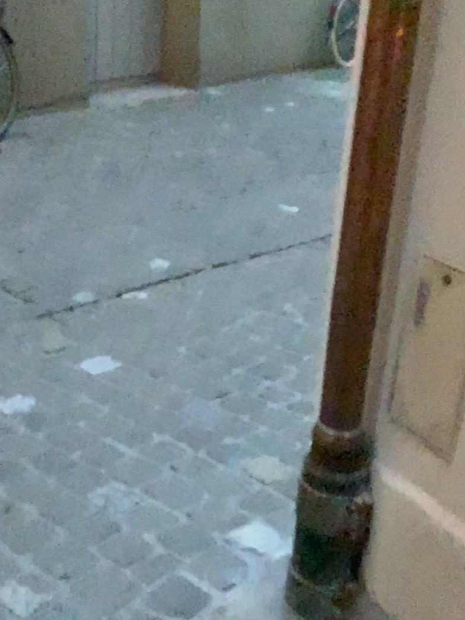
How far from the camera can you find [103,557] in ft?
5.86

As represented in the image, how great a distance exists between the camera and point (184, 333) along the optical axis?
2882mm

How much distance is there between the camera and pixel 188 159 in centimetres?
495

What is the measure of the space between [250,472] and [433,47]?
1083mm

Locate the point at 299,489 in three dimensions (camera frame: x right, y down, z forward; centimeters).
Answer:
(12, 32, 166)

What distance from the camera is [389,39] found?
1.33 meters

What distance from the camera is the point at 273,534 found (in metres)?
1.91

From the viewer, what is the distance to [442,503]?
151 cm

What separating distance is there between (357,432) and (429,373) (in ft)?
0.68

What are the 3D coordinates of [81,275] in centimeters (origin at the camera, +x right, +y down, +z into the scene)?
(-54, -12, 329)

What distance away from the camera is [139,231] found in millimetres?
3815

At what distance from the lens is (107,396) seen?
244 cm

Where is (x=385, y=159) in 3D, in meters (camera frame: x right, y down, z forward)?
(0.23, -0.22, 1.41)

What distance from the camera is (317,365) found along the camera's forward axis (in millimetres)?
2627
